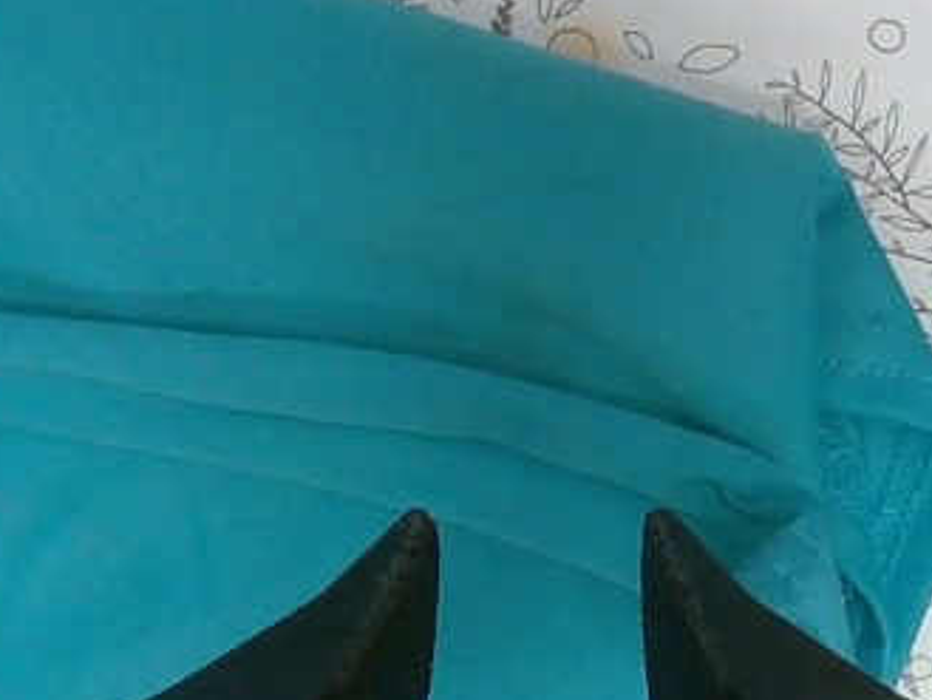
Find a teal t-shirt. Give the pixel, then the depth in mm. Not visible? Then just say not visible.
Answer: 66,264, 210 millimetres
